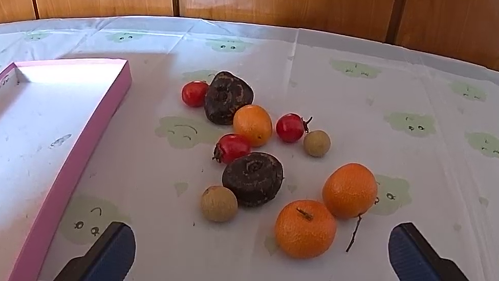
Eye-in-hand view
Question: Measured from the camera's view, what's the offset of the shallow pink-rimmed tray at (30,131) from the orange at (306,225) in left/right, up/down and forward/back?
A) left: 26.7 centimeters, up: 5.7 centimeters, forward: 8.0 centimeters
B) left: 26.7 centimeters, down: 5.7 centimeters, forward: 8.0 centimeters
C) right: 26.7 centimeters, down: 5.7 centimeters, forward: 8.0 centimeters
D) right: 26.7 centimeters, up: 5.7 centimeters, forward: 8.0 centimeters
Answer: A

Question: Is the width of the orange at (306,225) shorter than 5.7 centimeters?
A) No
B) Yes
Answer: B

Question: The small red tomato at (232,146) is the target. Which way does the shallow pink-rimmed tray at (30,131) have to move in the image to reach it, right or left?
A) left
B) right
Answer: B

